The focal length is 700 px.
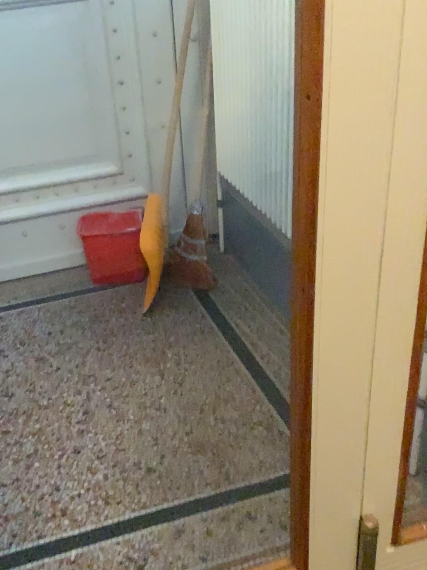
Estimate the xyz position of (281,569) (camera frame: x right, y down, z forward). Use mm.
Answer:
(123, 508, 1242)

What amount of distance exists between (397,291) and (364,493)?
1.26 ft

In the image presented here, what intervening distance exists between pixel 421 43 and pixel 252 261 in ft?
7.17

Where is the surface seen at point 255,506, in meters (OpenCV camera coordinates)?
(0.12, 0.62, 1.94)

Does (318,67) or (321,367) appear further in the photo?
(321,367)

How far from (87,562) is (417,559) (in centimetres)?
88

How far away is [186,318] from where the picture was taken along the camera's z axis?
2895 millimetres

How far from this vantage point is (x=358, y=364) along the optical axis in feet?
3.41

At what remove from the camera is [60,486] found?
2039mm

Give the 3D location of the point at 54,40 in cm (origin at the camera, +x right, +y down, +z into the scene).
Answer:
(-65, -100, 289)

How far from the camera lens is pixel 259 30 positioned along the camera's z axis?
2.44 meters

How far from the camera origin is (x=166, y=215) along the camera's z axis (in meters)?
3.37

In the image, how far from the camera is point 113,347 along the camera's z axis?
2.70 meters

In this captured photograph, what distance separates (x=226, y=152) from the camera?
2.93 meters

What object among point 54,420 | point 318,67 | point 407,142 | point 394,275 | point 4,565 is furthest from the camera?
point 54,420

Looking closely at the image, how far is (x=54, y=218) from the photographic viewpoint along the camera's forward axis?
3160mm

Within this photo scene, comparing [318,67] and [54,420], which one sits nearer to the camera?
[318,67]

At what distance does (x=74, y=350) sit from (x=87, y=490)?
77 cm

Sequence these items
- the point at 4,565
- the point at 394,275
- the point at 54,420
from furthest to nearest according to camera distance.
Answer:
the point at 54,420 > the point at 4,565 > the point at 394,275

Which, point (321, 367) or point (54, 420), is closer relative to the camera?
point (321, 367)

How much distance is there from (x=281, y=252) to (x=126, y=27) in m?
1.16

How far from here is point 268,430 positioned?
222 cm

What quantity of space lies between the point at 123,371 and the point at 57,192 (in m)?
0.97
